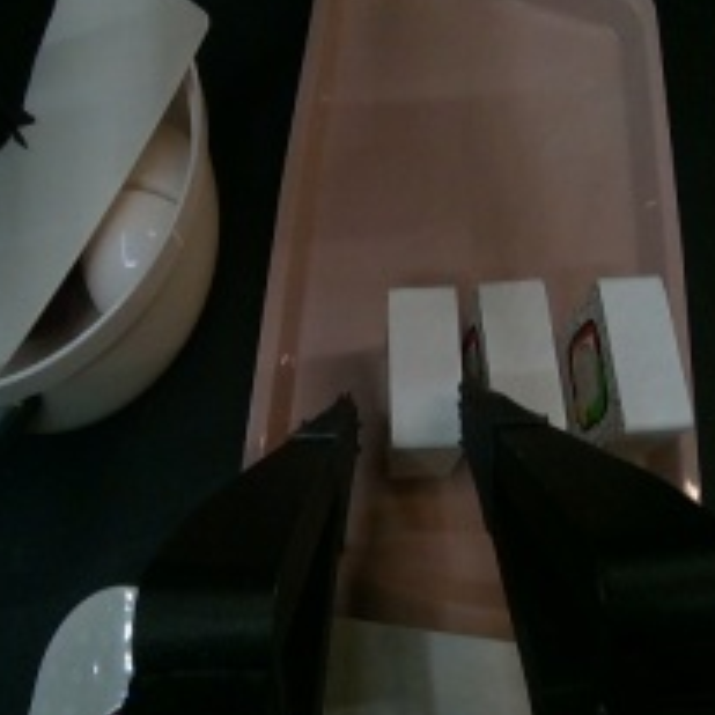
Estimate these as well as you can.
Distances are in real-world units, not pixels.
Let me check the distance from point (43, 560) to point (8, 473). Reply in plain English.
The real-world distance between point (43, 560) and point (8, 473) is approximately 2.5 cm.
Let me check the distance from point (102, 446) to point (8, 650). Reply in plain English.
The real-world distance between point (102, 446) and point (8, 650) is approximately 4.9 cm.
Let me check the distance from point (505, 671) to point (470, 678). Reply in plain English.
The real-world distance between point (505, 671) and point (470, 678) is approximately 1.0 cm.
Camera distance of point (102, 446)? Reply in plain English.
The z-distance from the camera to point (102, 446) is 18.1 cm.
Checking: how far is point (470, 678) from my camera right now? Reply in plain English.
Point (470, 678) has a depth from the camera of 14.8 cm.
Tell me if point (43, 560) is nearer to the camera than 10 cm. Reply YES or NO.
NO
